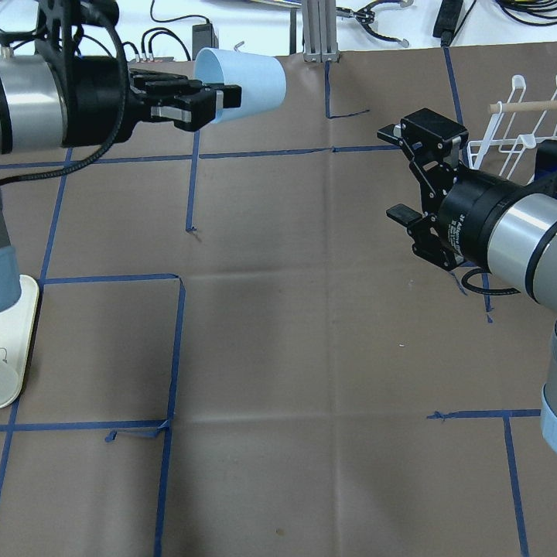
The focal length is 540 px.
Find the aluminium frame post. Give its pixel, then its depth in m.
(319, 34), 1.006 m
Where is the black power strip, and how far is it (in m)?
(447, 15), 1.195 m
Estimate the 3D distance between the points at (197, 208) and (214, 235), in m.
0.063
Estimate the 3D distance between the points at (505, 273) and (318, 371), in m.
0.449
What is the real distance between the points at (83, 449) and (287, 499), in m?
0.308
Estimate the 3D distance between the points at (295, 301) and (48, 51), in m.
0.516
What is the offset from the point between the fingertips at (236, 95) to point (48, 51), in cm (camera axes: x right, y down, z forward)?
-13.0, 1.0, -13.5
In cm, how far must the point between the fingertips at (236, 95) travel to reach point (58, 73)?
18.8
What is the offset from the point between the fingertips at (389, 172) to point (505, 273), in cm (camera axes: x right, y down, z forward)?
6.9, 10.8, -15.2
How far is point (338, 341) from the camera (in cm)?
83.5
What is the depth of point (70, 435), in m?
0.797
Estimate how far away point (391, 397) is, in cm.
79.4
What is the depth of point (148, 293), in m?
0.888
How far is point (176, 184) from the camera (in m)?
0.974
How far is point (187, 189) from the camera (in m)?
0.967
